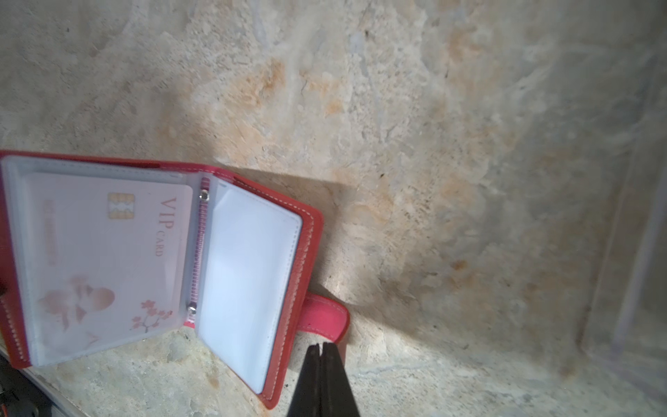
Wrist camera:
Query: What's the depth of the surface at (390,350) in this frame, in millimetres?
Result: I'd say 117 mm.
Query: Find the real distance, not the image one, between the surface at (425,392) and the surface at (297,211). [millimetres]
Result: It comes to 103 mm.
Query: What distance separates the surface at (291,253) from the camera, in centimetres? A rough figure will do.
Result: 11 cm.
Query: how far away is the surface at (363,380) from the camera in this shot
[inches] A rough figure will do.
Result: The camera is 5 in from the surface at (363,380).
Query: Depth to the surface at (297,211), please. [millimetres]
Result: Looks like 109 mm.
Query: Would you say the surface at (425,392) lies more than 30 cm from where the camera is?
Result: no
